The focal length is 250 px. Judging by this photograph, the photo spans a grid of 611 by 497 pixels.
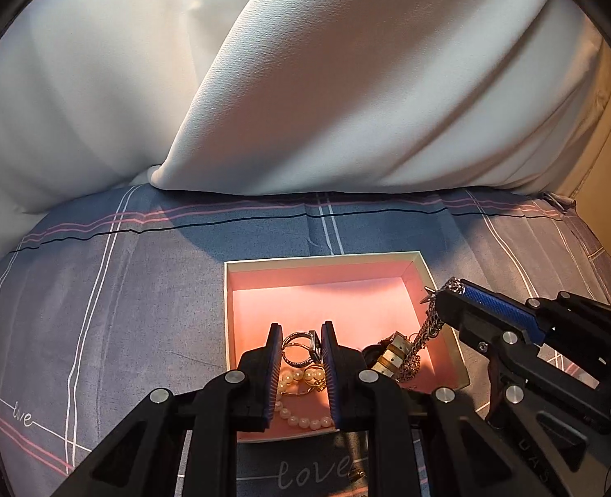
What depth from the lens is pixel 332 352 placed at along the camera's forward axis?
0.307 ft

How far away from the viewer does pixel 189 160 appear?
181 mm

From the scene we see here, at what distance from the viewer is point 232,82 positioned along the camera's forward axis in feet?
0.35

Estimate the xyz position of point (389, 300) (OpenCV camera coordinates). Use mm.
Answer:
(93, 57, 263)

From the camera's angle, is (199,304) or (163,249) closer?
(199,304)

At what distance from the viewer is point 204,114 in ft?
0.42

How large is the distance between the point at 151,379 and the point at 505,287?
452 millimetres

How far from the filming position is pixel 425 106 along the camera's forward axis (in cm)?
16.6

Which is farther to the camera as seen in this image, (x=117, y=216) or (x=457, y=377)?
(x=117, y=216)

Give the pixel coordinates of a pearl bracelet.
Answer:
[303,420]

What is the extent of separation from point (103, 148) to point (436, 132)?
405mm

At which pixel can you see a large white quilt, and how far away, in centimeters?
(303, 92), 13.8 centimeters

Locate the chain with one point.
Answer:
(426,333)

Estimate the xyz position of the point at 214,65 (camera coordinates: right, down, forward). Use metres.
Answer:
(-0.046, -0.096, 0.099)

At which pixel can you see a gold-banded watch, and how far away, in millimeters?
(393, 352), 170 millimeters

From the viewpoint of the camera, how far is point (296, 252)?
28.8 centimetres

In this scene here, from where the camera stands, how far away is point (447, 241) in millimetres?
325

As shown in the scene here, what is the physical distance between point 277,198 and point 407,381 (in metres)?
0.28

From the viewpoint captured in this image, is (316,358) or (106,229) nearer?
(316,358)

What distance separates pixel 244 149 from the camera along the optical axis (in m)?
0.19

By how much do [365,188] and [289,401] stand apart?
0.804 feet
